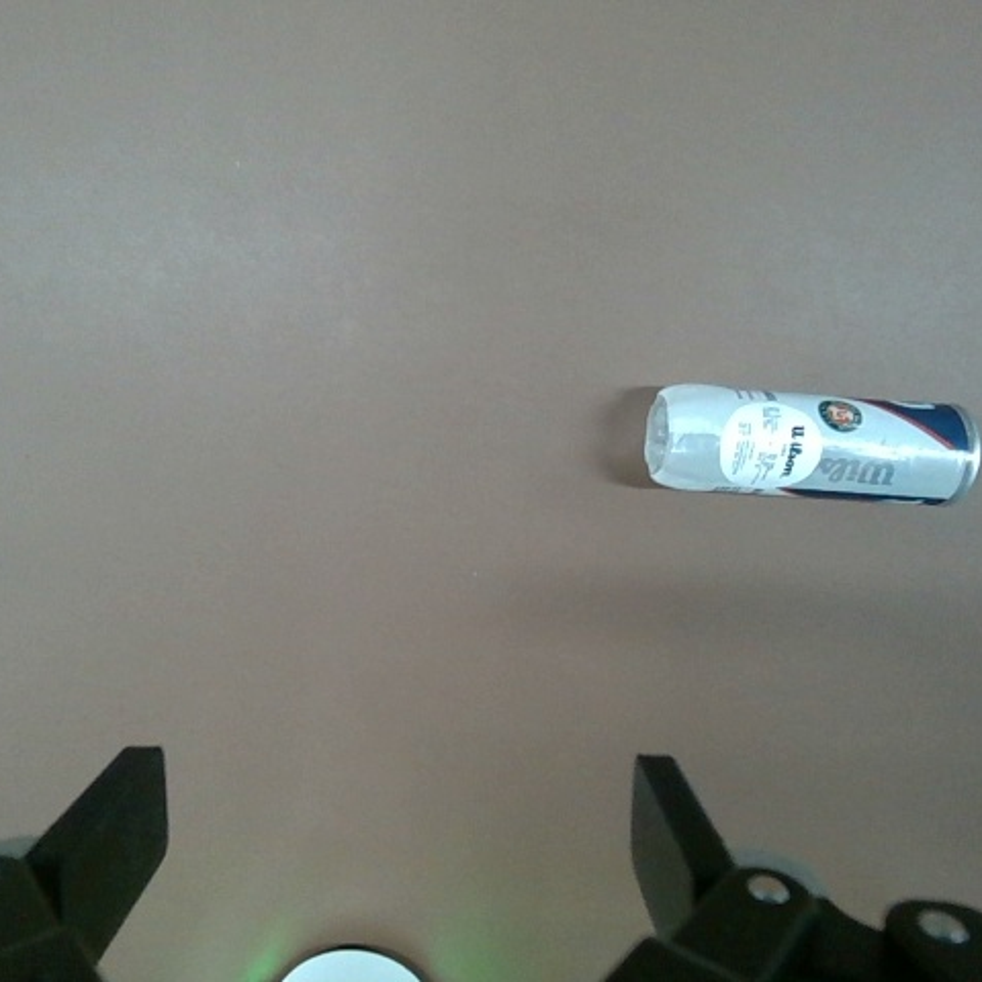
Query: Estimate how much forward motion is left before the fingertips draw even with the can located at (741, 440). Give it in mm.
Result: About 374 mm.
Query: Should the arm shift up or down, in the image from its camera, to be aimed at the can?
Result: Up.
Query: So is the can left of the fingers, or right of them?
Result: Right.
